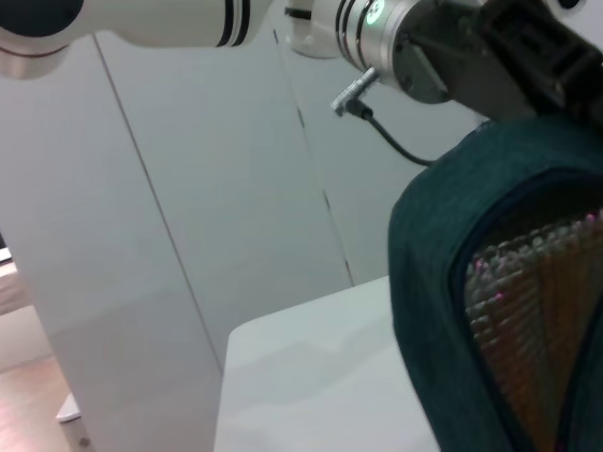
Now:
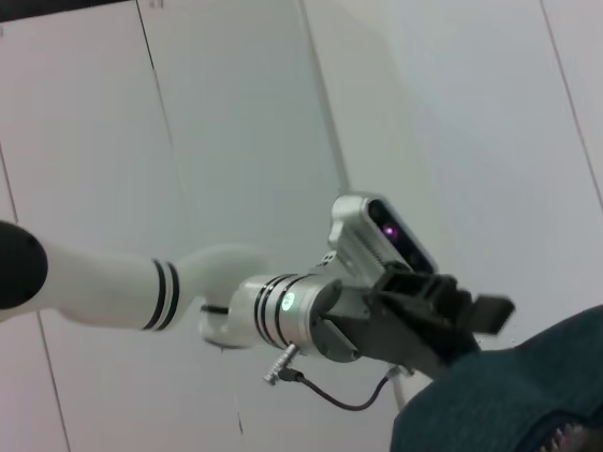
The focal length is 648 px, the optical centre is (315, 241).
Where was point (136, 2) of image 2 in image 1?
out of view
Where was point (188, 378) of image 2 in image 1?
[269, 150]
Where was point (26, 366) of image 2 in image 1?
[112, 144]
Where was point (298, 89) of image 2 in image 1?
out of view
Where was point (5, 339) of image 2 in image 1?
[87, 119]
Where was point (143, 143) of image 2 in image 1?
out of view
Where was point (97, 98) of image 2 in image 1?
out of view
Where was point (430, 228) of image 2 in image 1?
out of view
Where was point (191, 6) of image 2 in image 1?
out of view
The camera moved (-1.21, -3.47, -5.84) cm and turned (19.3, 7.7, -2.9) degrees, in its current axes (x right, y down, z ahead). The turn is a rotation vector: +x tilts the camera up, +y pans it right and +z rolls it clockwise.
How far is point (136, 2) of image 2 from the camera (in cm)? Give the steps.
Same point in image 1: out of view, so can't triangulate
Depth: about 148.9 cm
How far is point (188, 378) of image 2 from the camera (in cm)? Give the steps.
Same point in image 1: (269, 150)
Lens distortion: small
With the camera's turn undone = (269, 150) rotated by (-19.3, -7.7, 2.9) degrees = (178, 367)
Parallax in y = 367 - 378 = -11 px
Pixels from centre = 367 - 241 = 126 px
Depth = (focal length * move down - pixels from centre * move ahead) / parallax = (648 * (-3.47) - 126 * (-5.84)) / (-11) = (-2248.56 - (-735.84)) / (-11) = -1512.72 / (-11) = 137.5 cm
